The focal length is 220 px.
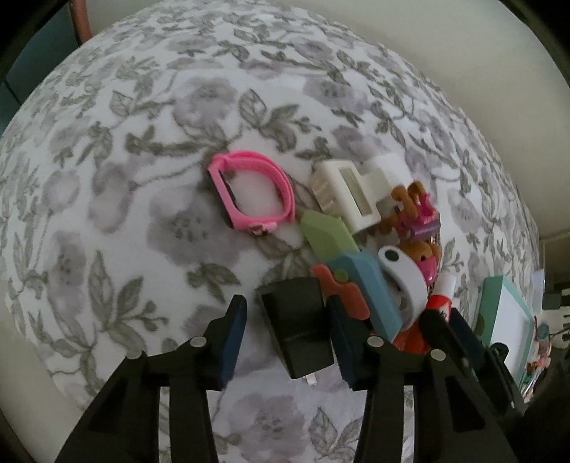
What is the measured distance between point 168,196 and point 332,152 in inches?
5.36

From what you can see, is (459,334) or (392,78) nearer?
(459,334)

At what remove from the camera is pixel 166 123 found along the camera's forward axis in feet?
0.485

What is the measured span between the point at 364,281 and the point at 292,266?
0.166 feet

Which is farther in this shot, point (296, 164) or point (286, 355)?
point (296, 164)

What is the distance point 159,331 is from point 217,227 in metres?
0.082

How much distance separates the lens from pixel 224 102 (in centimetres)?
16.2

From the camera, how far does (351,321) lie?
9.0cm

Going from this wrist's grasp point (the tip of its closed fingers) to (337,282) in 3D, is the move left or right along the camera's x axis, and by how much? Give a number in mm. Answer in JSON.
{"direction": "right", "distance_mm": 32}

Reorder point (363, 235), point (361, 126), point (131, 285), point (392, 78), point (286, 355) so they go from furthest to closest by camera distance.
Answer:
1. point (392, 78)
2. point (361, 126)
3. point (363, 235)
4. point (131, 285)
5. point (286, 355)

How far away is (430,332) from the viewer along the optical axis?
110mm

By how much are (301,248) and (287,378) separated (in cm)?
9.3

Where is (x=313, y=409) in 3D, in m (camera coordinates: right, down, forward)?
(0.022, 0.124, 0.130)

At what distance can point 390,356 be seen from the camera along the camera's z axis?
2.62 inches

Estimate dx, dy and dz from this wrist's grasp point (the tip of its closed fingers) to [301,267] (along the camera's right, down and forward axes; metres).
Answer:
(0.012, -0.019, 0.018)

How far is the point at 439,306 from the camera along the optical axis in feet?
0.409

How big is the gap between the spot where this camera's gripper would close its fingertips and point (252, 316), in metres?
0.024

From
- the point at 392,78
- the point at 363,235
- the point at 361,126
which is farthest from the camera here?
the point at 392,78

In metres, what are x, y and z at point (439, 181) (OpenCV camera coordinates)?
(0.178, -0.072, 0.198)

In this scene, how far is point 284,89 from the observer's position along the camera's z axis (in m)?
0.176

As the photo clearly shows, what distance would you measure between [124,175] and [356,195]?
0.587 feet

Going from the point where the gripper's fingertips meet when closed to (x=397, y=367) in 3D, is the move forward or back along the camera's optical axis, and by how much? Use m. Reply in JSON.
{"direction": "back", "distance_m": 0.070}

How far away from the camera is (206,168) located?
5.83 inches

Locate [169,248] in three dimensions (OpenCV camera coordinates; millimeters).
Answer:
(-77, 3, 133)

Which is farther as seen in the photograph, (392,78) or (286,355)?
(392,78)

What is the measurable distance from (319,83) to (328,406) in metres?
0.303

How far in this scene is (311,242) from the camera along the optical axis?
0.143 meters
